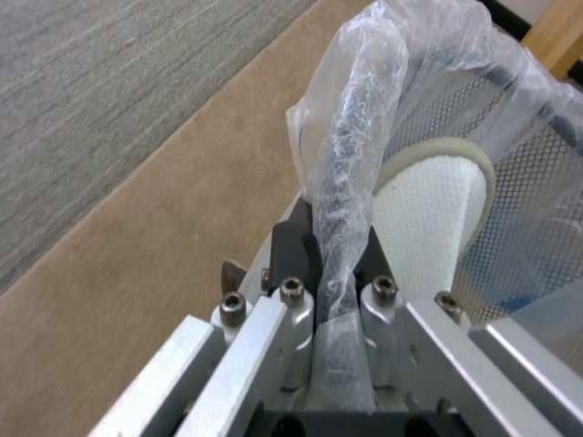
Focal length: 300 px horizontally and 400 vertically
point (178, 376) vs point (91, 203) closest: Point (178, 376)
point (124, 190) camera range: 0.491 meters
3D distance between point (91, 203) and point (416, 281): 0.501 meters
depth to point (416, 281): 0.179 meters
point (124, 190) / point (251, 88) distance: 0.310 meters
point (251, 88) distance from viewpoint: 0.654 meters
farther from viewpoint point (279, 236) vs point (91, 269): Point (91, 269)
